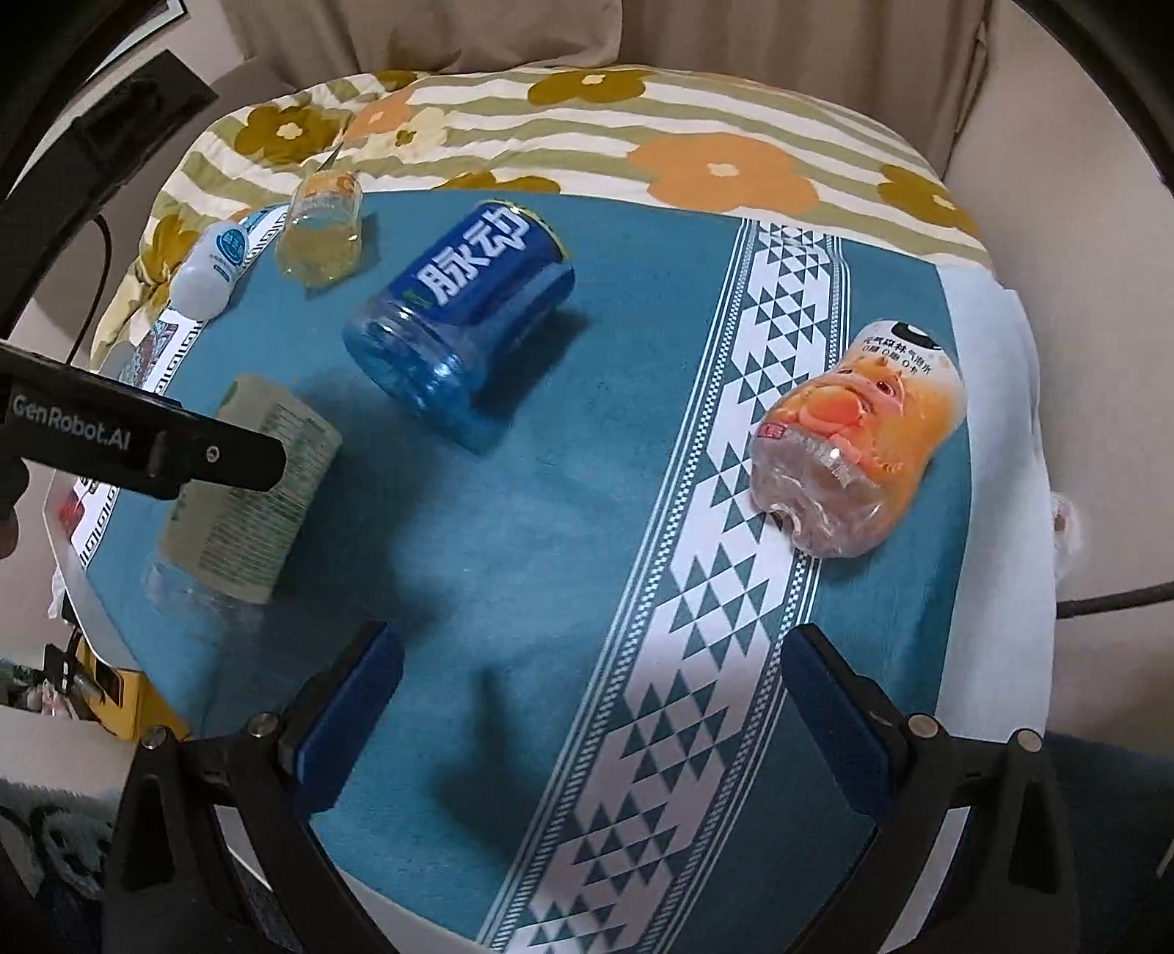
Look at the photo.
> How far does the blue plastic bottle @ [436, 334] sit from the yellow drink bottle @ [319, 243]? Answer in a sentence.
The estimated distance from the blue plastic bottle @ [436, 334] to the yellow drink bottle @ [319, 243] is 168 mm.
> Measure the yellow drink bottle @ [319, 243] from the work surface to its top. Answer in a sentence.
In this pose, the height of the yellow drink bottle @ [319, 243] is 59 mm.
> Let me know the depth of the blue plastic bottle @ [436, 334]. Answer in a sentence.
The camera sees the blue plastic bottle @ [436, 334] at a depth of 144 mm.
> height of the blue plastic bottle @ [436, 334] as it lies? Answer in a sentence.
In this pose, the height of the blue plastic bottle @ [436, 334] is 62 mm.
